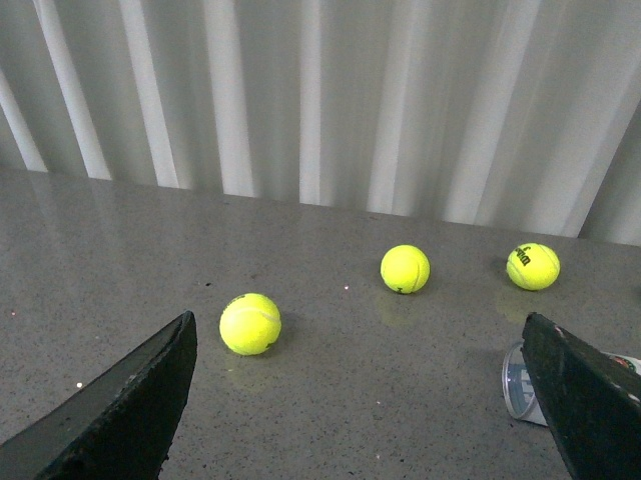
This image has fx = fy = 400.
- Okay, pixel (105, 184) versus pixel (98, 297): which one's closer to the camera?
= pixel (98, 297)
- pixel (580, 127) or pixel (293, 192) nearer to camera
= pixel (580, 127)
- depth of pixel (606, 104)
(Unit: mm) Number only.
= 600
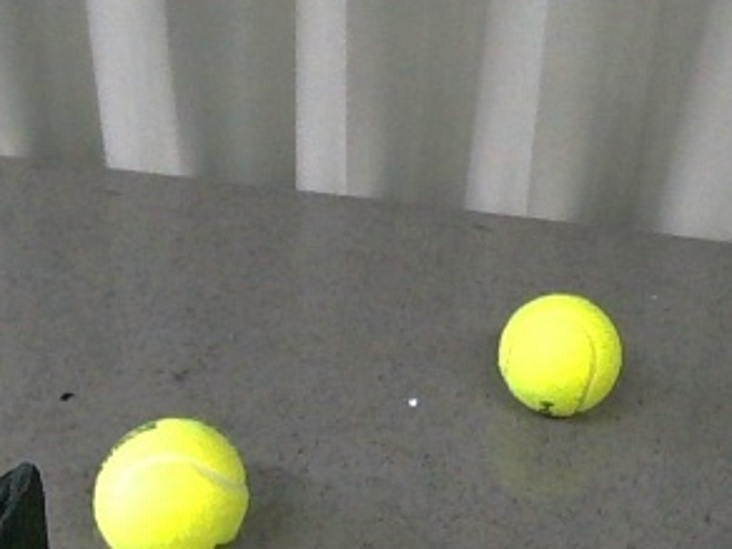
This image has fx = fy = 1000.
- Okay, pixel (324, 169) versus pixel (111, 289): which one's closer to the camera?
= pixel (111, 289)
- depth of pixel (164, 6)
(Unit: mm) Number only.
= 722
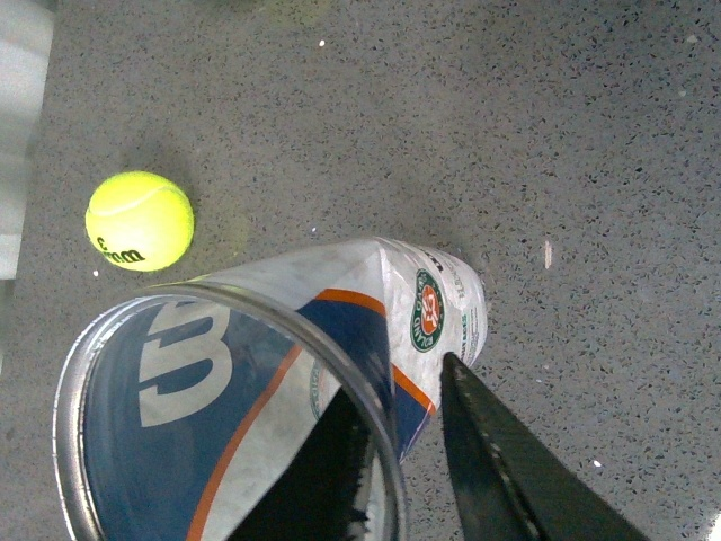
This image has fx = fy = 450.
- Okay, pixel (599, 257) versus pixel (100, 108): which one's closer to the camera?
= pixel (599, 257)
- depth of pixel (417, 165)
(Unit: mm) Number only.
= 277
